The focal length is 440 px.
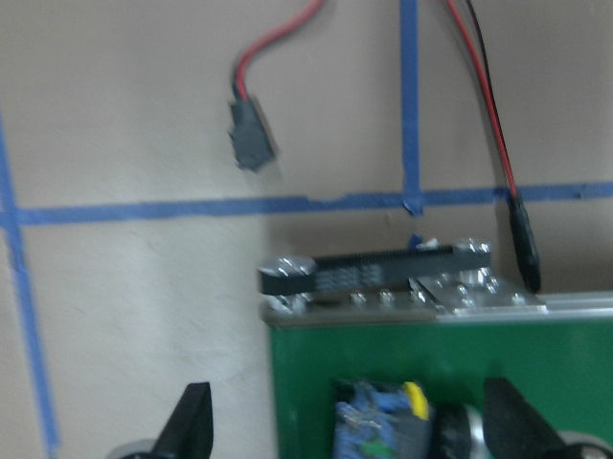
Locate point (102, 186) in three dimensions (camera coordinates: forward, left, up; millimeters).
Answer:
(260, 121, 26)

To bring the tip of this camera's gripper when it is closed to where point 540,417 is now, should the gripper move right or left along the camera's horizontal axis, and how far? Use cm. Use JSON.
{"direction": "right", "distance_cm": 4.9}

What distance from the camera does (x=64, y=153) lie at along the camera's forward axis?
25.6 centimetres

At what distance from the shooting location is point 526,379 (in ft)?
0.69

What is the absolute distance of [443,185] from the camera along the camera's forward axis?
0.27 m

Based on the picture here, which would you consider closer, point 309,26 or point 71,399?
point 309,26

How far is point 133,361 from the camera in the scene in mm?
281

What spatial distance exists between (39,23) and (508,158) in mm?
275

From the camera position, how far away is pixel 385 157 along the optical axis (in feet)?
0.86

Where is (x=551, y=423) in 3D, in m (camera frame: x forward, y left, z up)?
(0.217, -0.118, -0.094)

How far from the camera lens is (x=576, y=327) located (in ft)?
0.68

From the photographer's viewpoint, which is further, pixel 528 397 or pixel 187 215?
pixel 187 215

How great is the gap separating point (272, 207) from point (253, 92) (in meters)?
0.07

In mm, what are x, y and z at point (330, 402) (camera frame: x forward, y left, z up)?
(210, -10, -81)

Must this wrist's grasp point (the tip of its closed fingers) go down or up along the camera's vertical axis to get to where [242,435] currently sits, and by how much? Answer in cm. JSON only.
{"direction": "down", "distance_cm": 7.7}

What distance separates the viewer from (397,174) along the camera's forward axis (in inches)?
10.39

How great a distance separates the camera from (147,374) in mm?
283

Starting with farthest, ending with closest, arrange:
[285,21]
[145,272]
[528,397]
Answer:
[145,272]
[285,21]
[528,397]

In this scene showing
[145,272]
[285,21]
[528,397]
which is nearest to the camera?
[528,397]

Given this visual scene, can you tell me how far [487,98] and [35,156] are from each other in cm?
26.2

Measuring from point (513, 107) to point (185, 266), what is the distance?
216 mm

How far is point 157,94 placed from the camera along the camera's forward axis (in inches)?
9.89

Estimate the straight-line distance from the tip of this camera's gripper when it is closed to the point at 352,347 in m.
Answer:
0.05

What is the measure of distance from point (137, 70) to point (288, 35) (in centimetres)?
8.7

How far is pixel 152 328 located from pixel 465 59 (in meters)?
0.25

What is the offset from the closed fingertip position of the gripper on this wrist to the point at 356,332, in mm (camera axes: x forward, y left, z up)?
(44, -10, 11)

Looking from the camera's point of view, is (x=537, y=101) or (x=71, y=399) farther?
(x=71, y=399)
